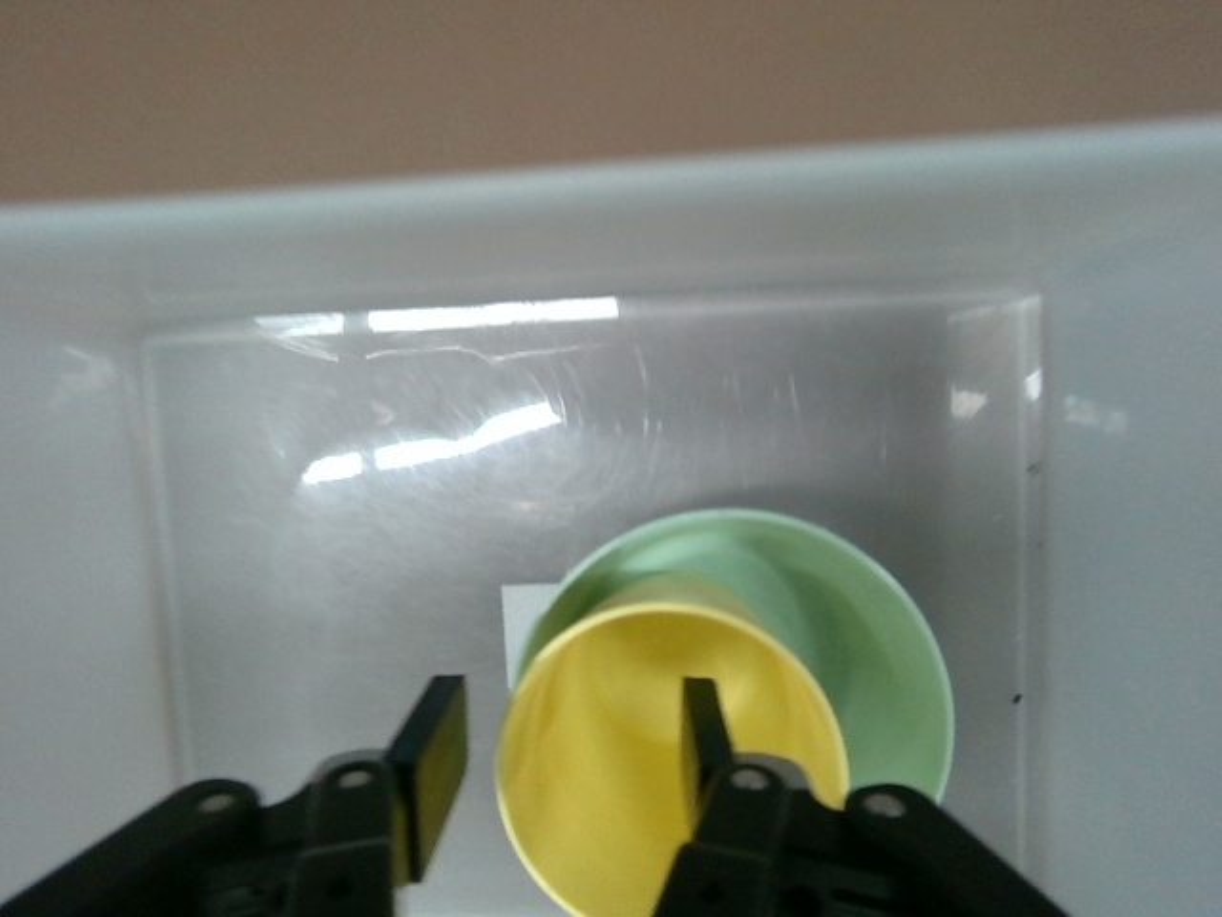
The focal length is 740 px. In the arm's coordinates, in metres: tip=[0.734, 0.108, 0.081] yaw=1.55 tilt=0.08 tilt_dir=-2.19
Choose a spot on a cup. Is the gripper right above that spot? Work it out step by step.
Cup: at (611, 784)
Spot straight below the gripper: (592, 674)
Error right in the picture ≈ 0.006 m
Error up in the picture ≈ -0.023 m
Picture right, in the arm's axes = (cos(yaw), sin(yaw)) = (cos(1.55), sin(1.55)) = (0.021, 1.000)
Picture up, in the arm's axes = (-sin(yaw), cos(yaw)) = (-1.000, 0.021)
Move = error right · picture right + error up · picture up = 0.006 · (0.021, 1.000) + (-0.023) · (-1.000, 0.021) = (0.023, 0.006) m
Target = tip + move = (0.734, 0.108) + (0.023, 0.006) = (0.757, 0.114) m
Length of the move = √(0.023² + 0.006²) = 0.024 m
Lined up (within 0.02 m)? 0.024 ≥ 0.02, so no
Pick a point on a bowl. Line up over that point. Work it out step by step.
Bowl: at (869, 633)
Spot straight below the gripper: (592, 674)
Error right in the picture ≈ 0.081 m
Error up in the picture ≈ 0.009 m
Picture right, in the arm's axes = (cos(yaw), sin(yaw)) = (cos(1.55), sin(1.55)) = (0.021, 1.000)
Picture up, in the arm's axes = (-sin(yaw), cos(yaw)) = (-1.000, 0.021)
Move = error right · picture right + error up · picture up = 0.081 · (0.021, 1.000) + 0.009 · (-1.000, 0.021) = (-0.007, 0.081) m
Target = tip + move = (0.734, 0.108) + (-0.007, 0.081) = (0.727, 0.189) m
Length of the move = √((-0.007)² + 0.081²) = 0.081 m
Lined up to begin with (within 0.02 m)? 0.081 ≥ 0.02, so no
